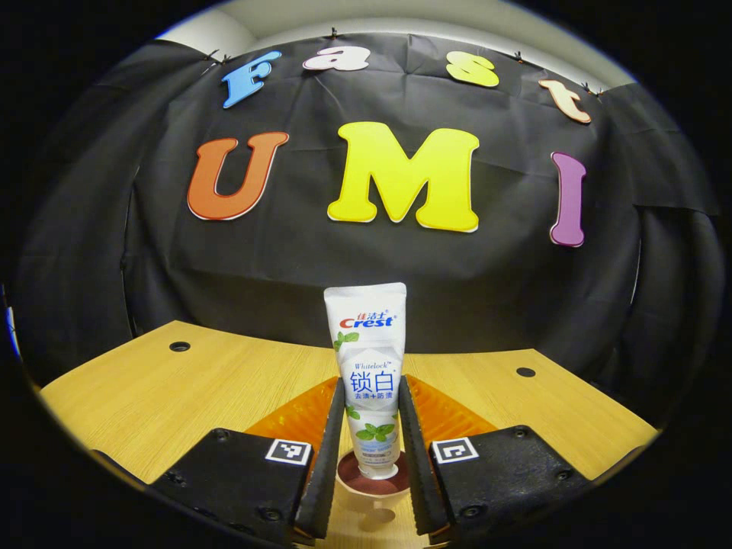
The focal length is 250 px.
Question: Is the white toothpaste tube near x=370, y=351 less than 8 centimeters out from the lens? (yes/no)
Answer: no

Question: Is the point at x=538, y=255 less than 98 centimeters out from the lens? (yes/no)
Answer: yes

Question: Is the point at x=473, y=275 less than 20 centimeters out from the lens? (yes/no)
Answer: no

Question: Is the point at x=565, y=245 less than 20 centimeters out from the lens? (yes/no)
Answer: no

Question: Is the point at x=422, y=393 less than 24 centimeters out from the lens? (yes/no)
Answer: yes

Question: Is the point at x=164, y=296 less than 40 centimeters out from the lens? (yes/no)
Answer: no

